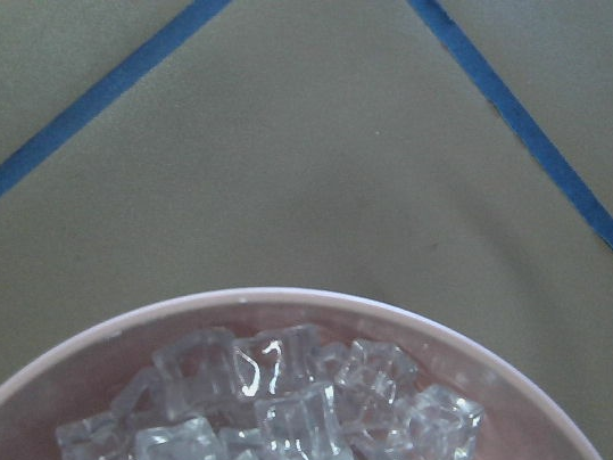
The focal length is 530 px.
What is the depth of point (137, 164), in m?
0.22
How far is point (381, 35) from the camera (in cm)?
22.4
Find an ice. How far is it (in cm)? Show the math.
Pixel: (298, 424)
Edge pixels: (263, 438), (336, 419)
Size in pixels = sqrt((336 - 263)**2 + (438 - 419)**2) = 75 px
Actual size ~ 2.5 cm
Distance = focal length * actual size / size in pixels = 530 * 2.5 / 75 = 17.7 cm
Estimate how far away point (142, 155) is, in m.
0.22
